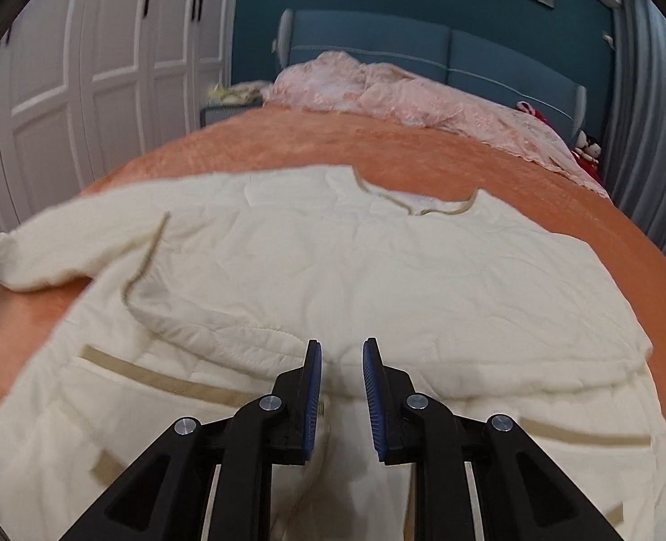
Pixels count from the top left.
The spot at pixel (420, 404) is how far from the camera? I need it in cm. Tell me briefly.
Roughly 7.3 cm.
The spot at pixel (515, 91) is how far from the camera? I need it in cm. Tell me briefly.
Roughly 112.5 cm.
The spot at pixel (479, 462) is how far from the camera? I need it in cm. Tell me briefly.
Roughly 5.7 cm.
